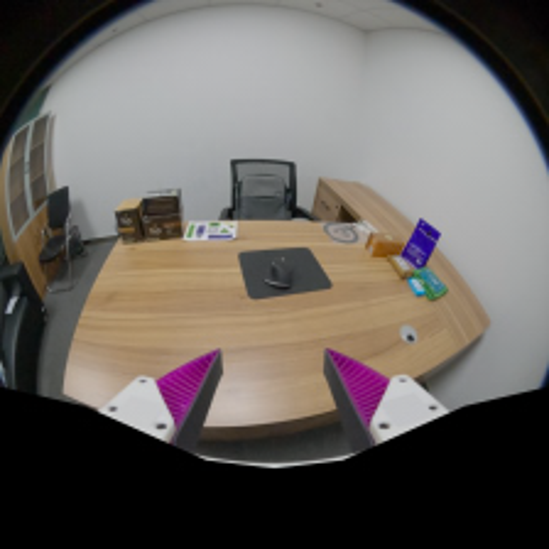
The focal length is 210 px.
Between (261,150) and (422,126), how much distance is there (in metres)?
1.34

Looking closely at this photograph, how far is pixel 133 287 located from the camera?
52.4 cm

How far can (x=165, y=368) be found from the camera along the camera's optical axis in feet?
1.23

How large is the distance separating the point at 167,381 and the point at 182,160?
6.325 feet

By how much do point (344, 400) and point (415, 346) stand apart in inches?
21.77

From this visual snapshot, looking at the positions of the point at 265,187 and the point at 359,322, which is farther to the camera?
the point at 265,187

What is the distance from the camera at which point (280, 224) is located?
882mm

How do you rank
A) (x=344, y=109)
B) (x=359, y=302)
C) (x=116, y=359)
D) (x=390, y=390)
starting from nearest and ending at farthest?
1. (x=390, y=390)
2. (x=116, y=359)
3. (x=359, y=302)
4. (x=344, y=109)

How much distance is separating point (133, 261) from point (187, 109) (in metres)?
1.46

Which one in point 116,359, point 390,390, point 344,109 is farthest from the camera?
point 344,109

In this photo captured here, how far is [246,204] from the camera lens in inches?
45.68

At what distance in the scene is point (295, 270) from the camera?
66.5cm

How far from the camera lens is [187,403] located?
86 millimetres

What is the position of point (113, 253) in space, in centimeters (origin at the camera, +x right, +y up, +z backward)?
(-58.9, 7.3, -61.7)

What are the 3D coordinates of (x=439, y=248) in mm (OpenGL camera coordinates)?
(1005, 151, -1009)

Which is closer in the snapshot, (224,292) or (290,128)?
(224,292)

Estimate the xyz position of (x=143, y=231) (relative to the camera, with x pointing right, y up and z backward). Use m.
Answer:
(-0.488, 0.156, -0.677)

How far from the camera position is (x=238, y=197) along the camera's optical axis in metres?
1.15

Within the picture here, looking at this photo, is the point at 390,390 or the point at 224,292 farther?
the point at 224,292

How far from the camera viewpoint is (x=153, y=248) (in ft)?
2.18

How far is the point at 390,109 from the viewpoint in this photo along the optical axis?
1.10m

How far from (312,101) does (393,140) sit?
75.7 centimetres

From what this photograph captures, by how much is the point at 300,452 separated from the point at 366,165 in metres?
2.19
